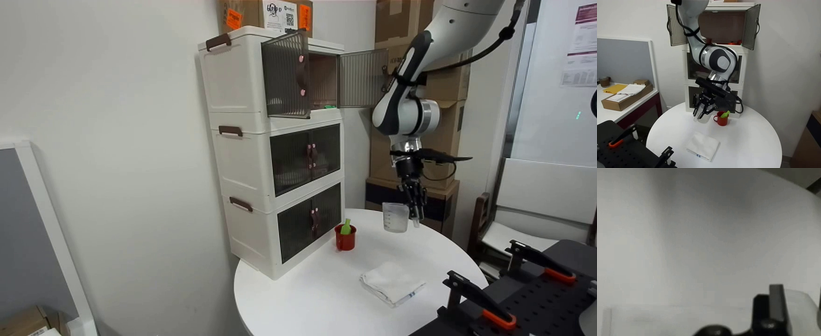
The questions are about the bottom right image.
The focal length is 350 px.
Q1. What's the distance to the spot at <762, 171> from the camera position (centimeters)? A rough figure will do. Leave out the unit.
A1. 49

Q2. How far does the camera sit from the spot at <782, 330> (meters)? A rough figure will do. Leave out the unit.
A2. 0.12

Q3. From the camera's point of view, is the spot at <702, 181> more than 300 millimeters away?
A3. Yes.

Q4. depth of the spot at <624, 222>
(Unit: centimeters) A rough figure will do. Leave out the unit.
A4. 43

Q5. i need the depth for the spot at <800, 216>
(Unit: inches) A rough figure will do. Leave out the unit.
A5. 19

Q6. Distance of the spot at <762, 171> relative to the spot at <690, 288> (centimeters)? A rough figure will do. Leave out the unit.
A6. 19

